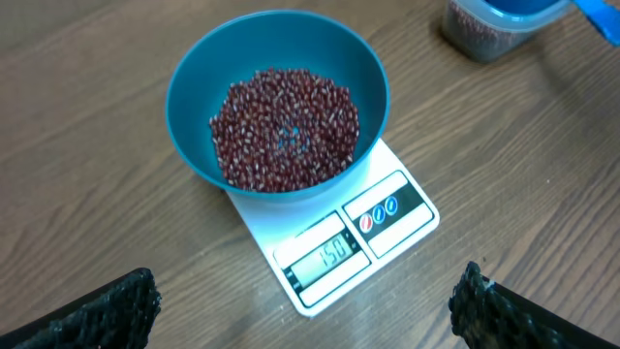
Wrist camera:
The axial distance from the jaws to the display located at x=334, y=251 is 0.145 m.
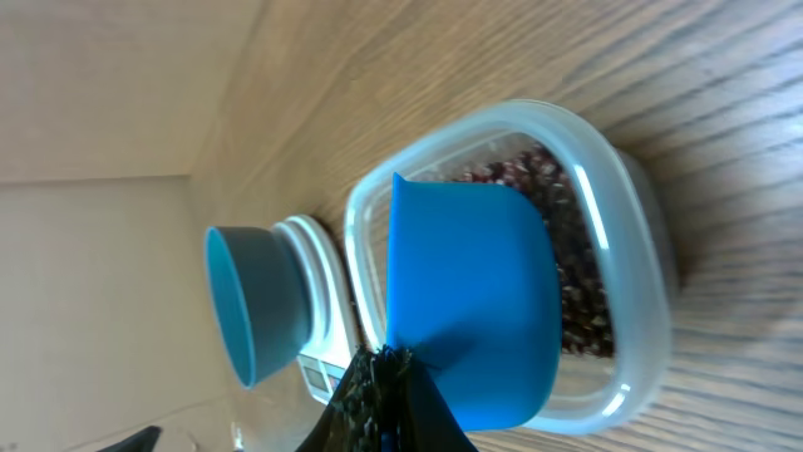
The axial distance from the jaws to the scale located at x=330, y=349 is 0.253 m.
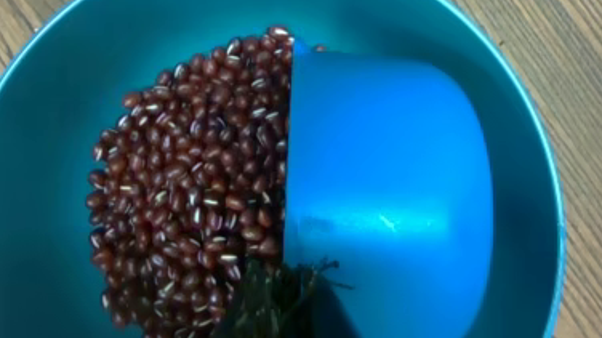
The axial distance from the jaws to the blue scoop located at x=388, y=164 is 0.023 m.
